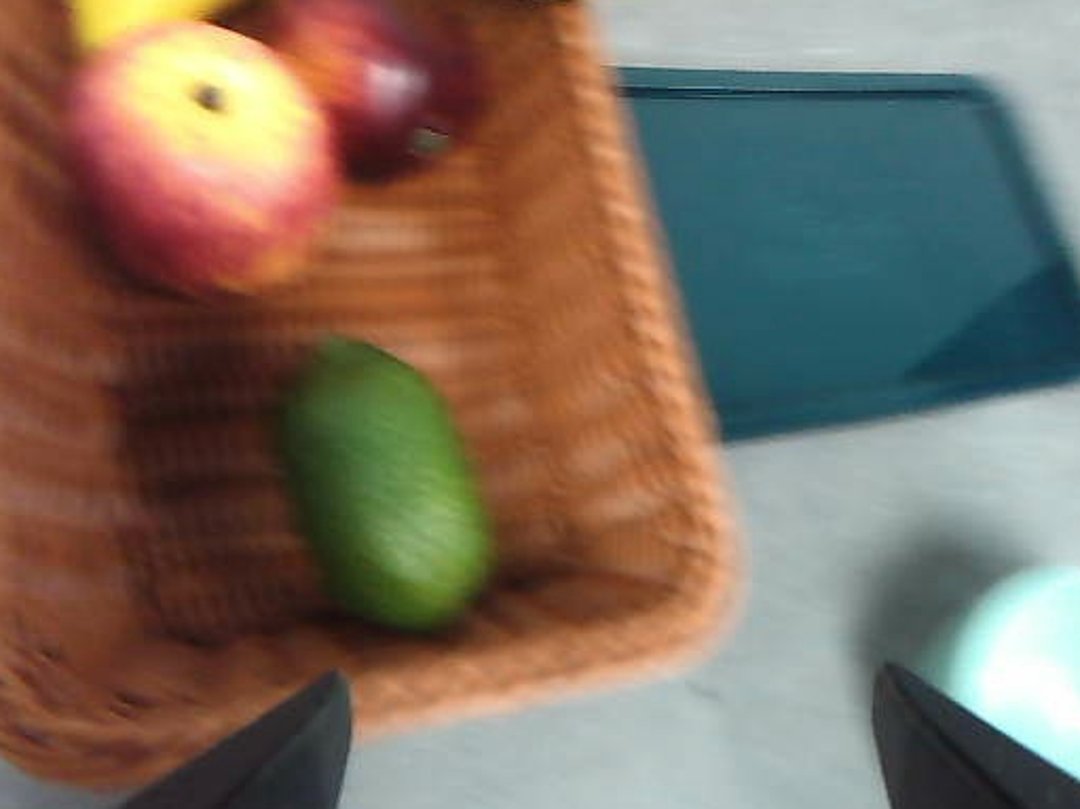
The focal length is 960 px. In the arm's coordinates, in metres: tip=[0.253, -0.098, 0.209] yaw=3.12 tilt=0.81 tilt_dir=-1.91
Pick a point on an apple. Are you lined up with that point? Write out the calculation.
Apple: at (201, 153)
Going straight down, the gripper lands at: (421, 797)
Gap right in the picture: about -0.079 m
Gap up in the picture: about 0.150 m
Picture right, in the arm's axes = (cos(yaw), sin(yaw)) = (cos(3.12), sin(3.12)) = (-1.000, 0.022)
Picture up, in the arm's axes = (-sin(yaw), cos(yaw)) = (-0.022, -1.000)
Move = gap right * picture right + gap up * picture up = -0.079 * (-1.000, 0.022) + 0.150 * (-0.022, -1.000) = (0.076, -0.152) m
Goal = tip + move = (0.253, -0.098) + (0.076, -0.152) = (0.329, -0.250) m
Distance to move = sqrt(0.076^2 + (-0.152)^2) = 0.170 m
Lined up (within 0.02 m)? 0.170 >= 0.02, so no
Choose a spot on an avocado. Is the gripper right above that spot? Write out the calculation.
Avocado: at (383, 484)
Going straight down, the gripper lands at: (421, 797)
Gap right in the picture: about -0.025 m
Gap up in the picture: about 0.074 m
Picture right, in the arm's axes = (cos(yaw), sin(yaw)) = (cos(3.12), sin(3.12)) = (-1.000, 0.022)
Picture up, in the arm's axes = (-sin(yaw), cos(yaw)) = (-0.022, -1.000)
Move = gap right * picture right + gap up * picture up = -0.025 * (-1.000, 0.022) + 0.074 * (-0.022, -1.000) = (0.023, -0.075) m
Goal = tip + move = (0.253, -0.098) + (0.023, -0.075) = (0.276, -0.173) m
Distance to move = sqrt(0.023^2 + (-0.075)^2) = 0.078 m
Lined up (within 0.02 m)? 0.078 >= 0.02, so no
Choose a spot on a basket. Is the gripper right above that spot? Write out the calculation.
Basket: at (643, 362)
Going straight down, the gripper lands at: (421, 797)
Gap right in the picture: about 0.050 m
Gap up in the picture: about 0.125 m
Picture right, in the arm's axes = (cos(yaw), sin(yaw)) = (cos(3.12), sin(3.12)) = (-1.000, 0.022)
Picture up, in the arm's axes = (-sin(yaw), cos(yaw)) = (-0.022, -1.000)
Move = gap right * picture right + gap up * picture up = 0.050 * (-1.000, 0.022) + 0.125 * (-0.022, -1.000) = (-0.053, -0.124) m
Goal = tip + move = (0.253, -0.098) + (-0.053, -0.124) = (0.200, -0.222) m
Distance to move = sqrt((-0.053)^2 + (-0.124)^2) = 0.135 m
Lined up (within 0.02 m)? 0.135 >= 0.02, so no
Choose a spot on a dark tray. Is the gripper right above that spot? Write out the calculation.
Dark tray: at (844, 235)
Going straight down, the gripper lands at: (421, 797)
Gap right in the picture: about 0.163 m
Gap up in the picture: about 0.236 m
Picture right, in the arm's axes = (cos(yaw), sin(yaw)) = (cos(3.12), sin(3.12)) = (-1.000, 0.022)
Picture up, in the arm's axes = (-sin(yaw), cos(yaw)) = (-0.022, -1.000)
Move = gap right * picture right + gap up * picture up = 0.163 * (-1.000, 0.022) + 0.236 * (-0.022, -1.000) = (-0.168, -0.232) m
Goal = tip + move = (0.253, -0.098) + (-0.168, -0.232) = (0.085, -0.330) m
Distance to move = sqrt((-0.168)^2 + (-0.232)^2) = 0.286 m
Lined up (within 0.02 m)? 0.286 >= 0.02, so no
